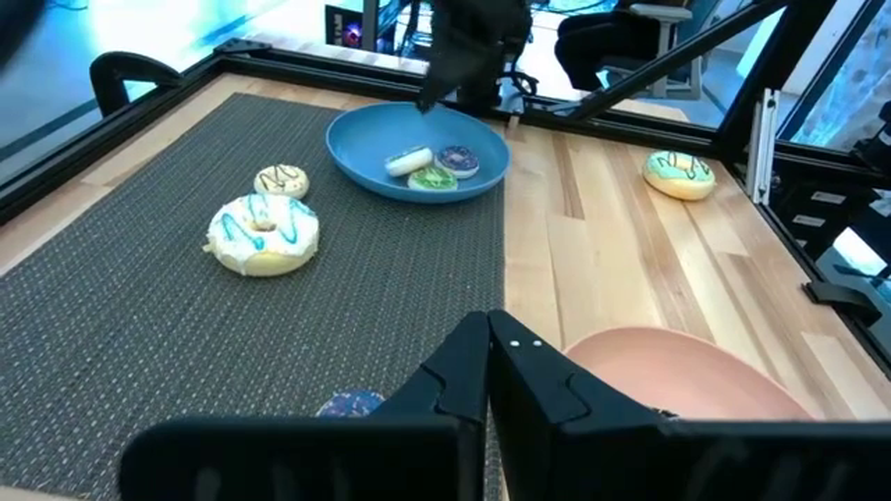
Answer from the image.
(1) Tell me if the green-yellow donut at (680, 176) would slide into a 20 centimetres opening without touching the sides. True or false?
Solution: True.
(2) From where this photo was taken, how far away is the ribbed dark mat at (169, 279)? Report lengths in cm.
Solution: That's 33.4 centimetres.
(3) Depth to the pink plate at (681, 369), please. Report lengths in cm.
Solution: The depth is 32.7 centimetres.
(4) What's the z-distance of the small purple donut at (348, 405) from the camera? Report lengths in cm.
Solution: The depth is 26.2 centimetres.
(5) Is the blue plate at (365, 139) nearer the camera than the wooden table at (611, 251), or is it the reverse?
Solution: The wooden table, it seems.
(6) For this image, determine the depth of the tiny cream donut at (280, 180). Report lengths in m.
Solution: About 0.423 metres.
